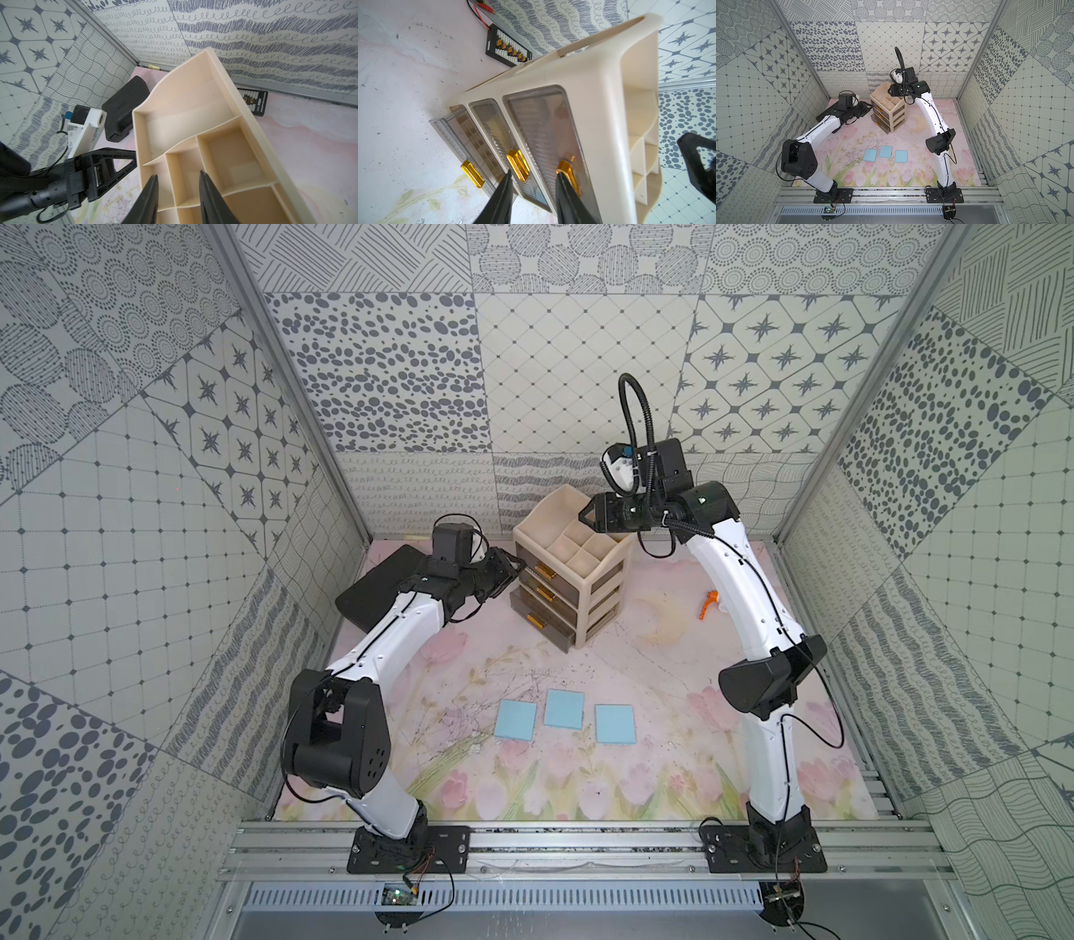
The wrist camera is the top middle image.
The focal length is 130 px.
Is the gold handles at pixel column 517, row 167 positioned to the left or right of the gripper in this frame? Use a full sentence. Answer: To center on the gold handles at pixel column 517, row 167, the arm must translate left.
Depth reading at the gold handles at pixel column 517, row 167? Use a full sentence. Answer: Along the camera's viewing axis, the gold handles at pixel column 517, row 167 are 161 mm out.
